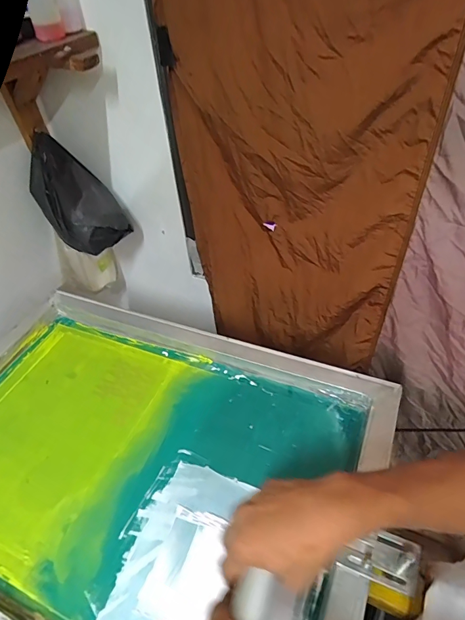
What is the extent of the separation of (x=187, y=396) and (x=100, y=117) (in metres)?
0.551

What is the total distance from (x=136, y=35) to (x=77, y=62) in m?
0.102

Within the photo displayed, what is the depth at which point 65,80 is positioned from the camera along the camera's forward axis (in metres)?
0.724

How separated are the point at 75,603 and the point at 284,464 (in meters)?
0.285

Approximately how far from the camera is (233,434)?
0.566 meters

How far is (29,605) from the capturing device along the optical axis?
1.444 feet

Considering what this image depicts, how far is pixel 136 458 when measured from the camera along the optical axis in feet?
1.812

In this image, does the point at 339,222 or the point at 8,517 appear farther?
the point at 339,222

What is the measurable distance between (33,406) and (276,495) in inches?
18.10

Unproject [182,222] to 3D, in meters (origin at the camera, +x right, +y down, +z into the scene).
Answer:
(-0.107, -0.188, 0.854)

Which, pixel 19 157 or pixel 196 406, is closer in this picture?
pixel 196 406

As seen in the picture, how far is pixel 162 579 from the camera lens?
44.6 centimetres

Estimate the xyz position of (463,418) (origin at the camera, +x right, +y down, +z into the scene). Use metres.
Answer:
(0.420, 0.198, 0.717)

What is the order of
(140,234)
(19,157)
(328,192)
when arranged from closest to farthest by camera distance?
(328,192)
(19,157)
(140,234)

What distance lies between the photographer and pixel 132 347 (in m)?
0.697

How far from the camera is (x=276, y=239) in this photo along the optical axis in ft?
2.509

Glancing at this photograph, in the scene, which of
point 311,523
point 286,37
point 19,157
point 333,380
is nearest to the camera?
point 311,523

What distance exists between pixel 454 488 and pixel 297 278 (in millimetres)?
522

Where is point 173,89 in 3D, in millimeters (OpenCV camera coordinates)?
(-97, -363, 650)

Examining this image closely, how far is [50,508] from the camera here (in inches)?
20.10

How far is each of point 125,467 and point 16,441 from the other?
0.184m

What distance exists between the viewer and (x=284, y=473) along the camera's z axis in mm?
513

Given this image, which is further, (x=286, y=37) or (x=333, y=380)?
(x=333, y=380)
